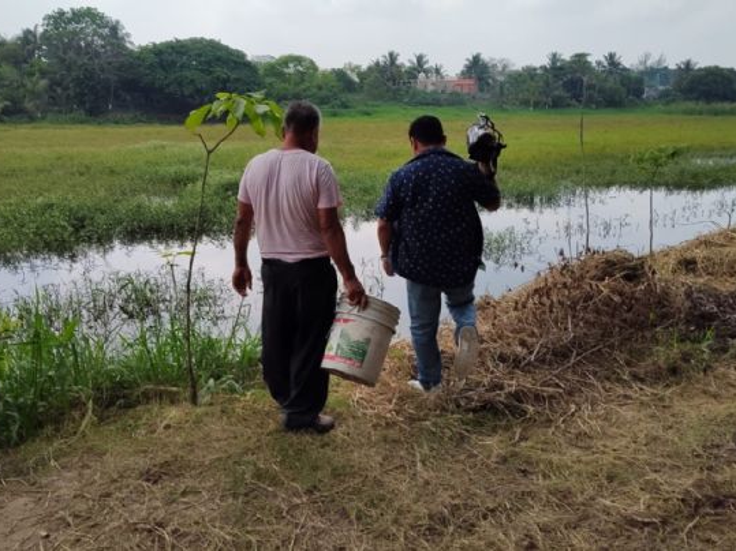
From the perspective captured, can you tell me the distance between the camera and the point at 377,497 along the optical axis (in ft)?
8.30

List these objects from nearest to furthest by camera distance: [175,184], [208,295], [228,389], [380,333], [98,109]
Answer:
[380,333] < [228,389] < [208,295] < [175,184] < [98,109]

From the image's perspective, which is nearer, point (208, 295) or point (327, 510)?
point (327, 510)

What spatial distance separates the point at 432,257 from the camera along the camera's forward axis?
3.07 meters

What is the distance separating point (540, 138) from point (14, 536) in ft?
70.0

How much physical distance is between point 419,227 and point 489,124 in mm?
642

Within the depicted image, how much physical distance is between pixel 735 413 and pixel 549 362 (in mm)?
918

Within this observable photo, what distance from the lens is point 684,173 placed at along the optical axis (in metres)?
14.2

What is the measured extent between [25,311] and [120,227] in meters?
4.63

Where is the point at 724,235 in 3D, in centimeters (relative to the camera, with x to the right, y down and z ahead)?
(366, -41, 690)

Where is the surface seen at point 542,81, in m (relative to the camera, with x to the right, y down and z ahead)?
(11.27, -12.57, 42.94)

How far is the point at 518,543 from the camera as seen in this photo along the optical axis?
228cm

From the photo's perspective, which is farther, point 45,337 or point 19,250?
point 19,250

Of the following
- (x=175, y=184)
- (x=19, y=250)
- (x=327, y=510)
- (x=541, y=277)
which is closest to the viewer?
(x=327, y=510)

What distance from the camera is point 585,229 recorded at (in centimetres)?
1005

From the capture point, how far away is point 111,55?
41797mm

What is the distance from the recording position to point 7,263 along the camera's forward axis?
7.68m

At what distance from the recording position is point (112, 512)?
95.5 inches

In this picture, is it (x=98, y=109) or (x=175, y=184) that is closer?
(x=175, y=184)

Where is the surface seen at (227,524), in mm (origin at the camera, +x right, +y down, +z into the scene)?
(-509, 901, 2359)

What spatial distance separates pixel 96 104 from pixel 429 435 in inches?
1654

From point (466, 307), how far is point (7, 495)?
2.16m

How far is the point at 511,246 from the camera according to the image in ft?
29.1
